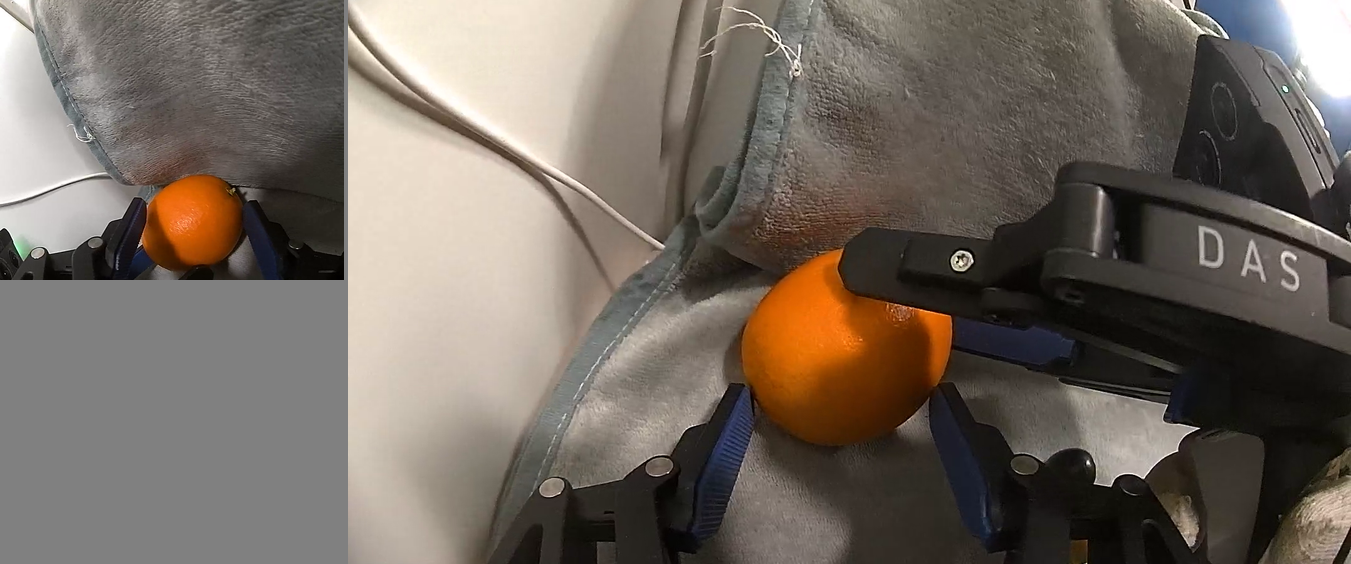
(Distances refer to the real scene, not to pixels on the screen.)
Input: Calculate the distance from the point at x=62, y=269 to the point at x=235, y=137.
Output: around 3.6 inches
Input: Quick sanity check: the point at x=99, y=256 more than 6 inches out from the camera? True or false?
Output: false
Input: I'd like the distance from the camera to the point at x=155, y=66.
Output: around 2.9 inches
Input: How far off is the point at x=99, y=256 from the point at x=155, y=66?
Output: around 3.0 inches
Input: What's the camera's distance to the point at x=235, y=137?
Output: around 3.4 inches
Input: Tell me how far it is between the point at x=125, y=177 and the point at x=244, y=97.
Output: around 3.7 inches
